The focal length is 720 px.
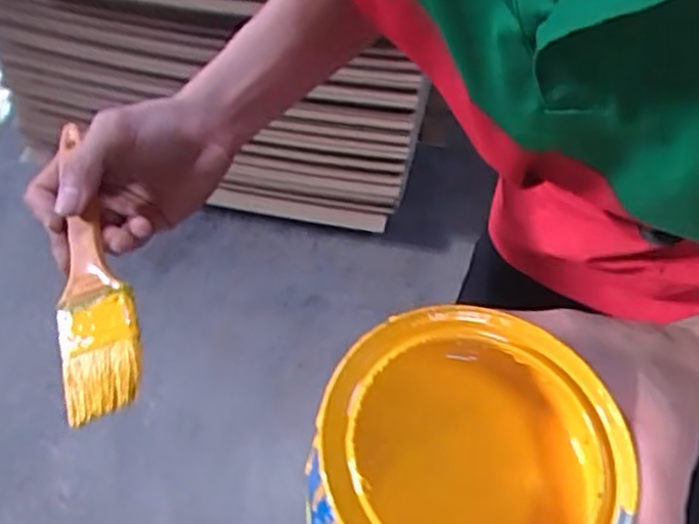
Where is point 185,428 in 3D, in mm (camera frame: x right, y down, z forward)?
(-327, 332, 1444)

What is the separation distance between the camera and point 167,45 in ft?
4.543

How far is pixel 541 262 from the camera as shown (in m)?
0.606

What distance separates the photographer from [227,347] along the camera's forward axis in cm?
152.4

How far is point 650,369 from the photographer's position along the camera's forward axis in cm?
28.9

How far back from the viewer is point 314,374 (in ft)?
4.925

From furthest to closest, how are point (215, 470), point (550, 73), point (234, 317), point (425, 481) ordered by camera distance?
point (234, 317), point (215, 470), point (550, 73), point (425, 481)

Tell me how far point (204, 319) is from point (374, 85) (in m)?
0.624

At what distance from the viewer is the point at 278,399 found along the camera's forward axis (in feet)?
4.750

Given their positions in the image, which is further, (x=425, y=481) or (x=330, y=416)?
(x=425, y=481)

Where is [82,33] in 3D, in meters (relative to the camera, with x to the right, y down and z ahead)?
(-0.502, -0.429, 1.359)

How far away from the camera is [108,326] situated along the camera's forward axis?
0.399 m

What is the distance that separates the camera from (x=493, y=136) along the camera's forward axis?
0.409 m

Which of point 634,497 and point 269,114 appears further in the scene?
point 269,114

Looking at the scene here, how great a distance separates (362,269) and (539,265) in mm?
1090

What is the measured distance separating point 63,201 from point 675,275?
429 mm

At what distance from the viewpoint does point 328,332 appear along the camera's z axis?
1579mm

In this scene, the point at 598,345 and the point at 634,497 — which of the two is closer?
the point at 634,497

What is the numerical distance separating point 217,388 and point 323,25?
1077 millimetres

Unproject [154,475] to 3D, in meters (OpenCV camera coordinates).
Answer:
(-0.380, 0.415, 1.409)

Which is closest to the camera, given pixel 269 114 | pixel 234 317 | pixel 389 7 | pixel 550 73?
pixel 550 73

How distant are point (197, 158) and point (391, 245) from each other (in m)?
1.267

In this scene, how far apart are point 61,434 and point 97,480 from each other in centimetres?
11.7
